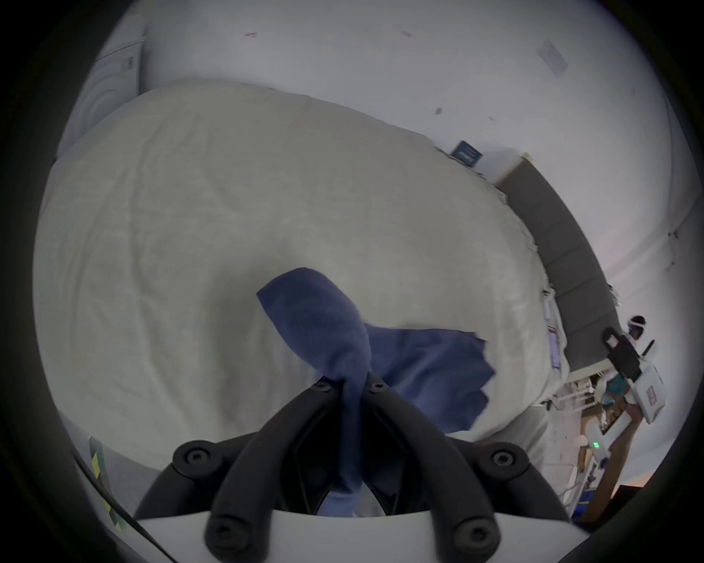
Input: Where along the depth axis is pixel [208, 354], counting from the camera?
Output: 19.1 centimetres
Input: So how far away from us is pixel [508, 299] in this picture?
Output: 49.0 centimetres
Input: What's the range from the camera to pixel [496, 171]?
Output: 101.8 centimetres
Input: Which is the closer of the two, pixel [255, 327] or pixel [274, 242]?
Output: Pixel [255, 327]
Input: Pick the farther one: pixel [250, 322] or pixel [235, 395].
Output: Pixel [250, 322]
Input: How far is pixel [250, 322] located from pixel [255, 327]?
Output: 0.9 centimetres
